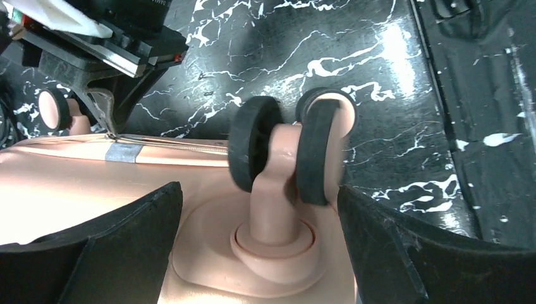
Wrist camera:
Question: can u tell if the black wheel seen at <311, 155> is left or right of gripper
(a) left
(b) right
Answer: b

